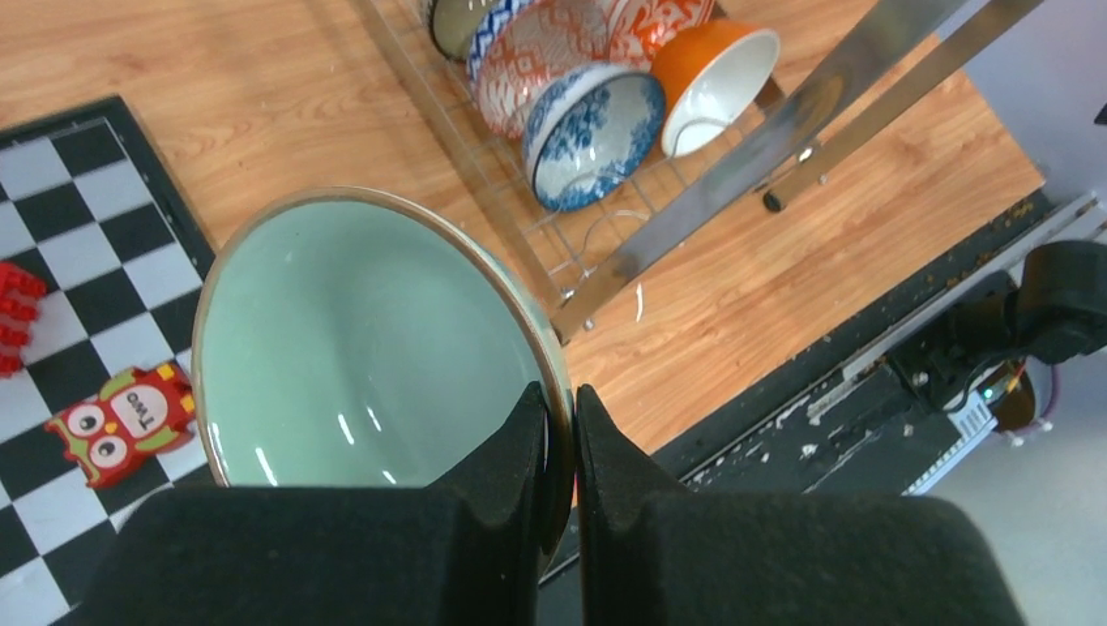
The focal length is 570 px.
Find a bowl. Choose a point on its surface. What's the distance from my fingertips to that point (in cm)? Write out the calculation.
Where the fingertips would meet: at (560, 389), depth ~ 14.9 cm
Bowl: at (597, 114), depth ~ 43.8 cm
Forward = object depth - fingertip depth = 43.8 - 14.9 = 28.9 cm
Right of the fingertips ~ 2.7 cm
Down from the fingertips ~ -17.8 cm
Total distance = sqrt(forward**2 + right**2 + down**2) = sqrt(28.9**2 + 2.7**2 + (-17.8)**2) = 34.0 cm
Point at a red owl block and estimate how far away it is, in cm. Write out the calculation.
Location: (124, 427)
Edge pixels: (105, 384), (147, 457)
Apparent size = sqrt((147 - 105)**2 + (457 - 384)**2) = 84 px
Physical size ~ 5.0 cm
Depth = focal length * physical size / apparent size = 570 * 5.0 / 84 = 33.9 cm
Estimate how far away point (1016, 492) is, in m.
0.521
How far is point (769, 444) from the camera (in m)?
0.476
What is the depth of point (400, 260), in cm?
15.7
